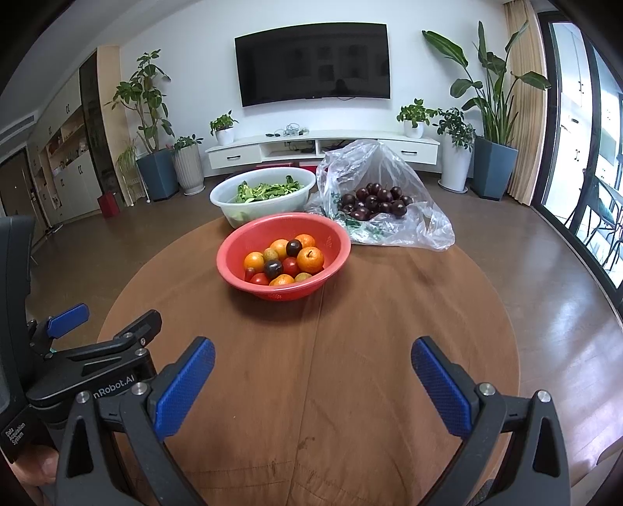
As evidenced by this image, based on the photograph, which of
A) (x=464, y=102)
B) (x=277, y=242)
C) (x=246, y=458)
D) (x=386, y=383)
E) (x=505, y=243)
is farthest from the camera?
(x=464, y=102)

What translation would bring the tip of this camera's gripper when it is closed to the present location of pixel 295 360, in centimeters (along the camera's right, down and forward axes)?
(-2.1, 6.7, 13.0)

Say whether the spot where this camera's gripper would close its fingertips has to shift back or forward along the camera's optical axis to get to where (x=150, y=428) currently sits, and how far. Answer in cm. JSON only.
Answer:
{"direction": "back", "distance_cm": 8.1}

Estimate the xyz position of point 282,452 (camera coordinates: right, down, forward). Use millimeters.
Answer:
(-29, 173, 177)

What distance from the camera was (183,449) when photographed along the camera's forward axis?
170 millimetres

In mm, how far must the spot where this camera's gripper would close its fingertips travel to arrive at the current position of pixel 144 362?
96

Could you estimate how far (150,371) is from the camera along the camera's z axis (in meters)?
0.10

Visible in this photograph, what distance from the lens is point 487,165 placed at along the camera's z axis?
1.47m

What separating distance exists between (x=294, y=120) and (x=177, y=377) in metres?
2.33

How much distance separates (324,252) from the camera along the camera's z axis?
1.290 feet

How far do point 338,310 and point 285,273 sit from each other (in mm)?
98

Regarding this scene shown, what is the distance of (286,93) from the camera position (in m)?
1.70

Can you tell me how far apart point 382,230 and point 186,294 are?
1.117ft

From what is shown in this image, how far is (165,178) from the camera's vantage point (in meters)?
2.02

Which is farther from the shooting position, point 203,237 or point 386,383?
point 203,237

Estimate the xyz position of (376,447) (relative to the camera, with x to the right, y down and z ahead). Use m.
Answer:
(0.061, 0.167, 0.175)

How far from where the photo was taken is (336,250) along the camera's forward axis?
35.7 cm

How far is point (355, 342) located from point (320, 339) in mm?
42

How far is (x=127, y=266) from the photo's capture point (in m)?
1.29

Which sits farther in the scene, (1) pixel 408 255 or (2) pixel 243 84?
(2) pixel 243 84

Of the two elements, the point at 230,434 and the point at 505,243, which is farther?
the point at 505,243

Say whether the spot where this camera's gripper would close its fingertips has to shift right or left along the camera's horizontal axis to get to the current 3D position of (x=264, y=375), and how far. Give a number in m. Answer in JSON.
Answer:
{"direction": "left", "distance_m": 0.055}

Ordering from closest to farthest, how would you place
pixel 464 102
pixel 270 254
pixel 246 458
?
pixel 246 458 → pixel 270 254 → pixel 464 102

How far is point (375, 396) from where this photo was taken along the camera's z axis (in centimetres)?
21.7

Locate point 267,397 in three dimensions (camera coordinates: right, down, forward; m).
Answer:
(-0.048, 0.135, 0.224)

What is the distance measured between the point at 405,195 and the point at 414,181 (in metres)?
0.04

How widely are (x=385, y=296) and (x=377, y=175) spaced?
282mm
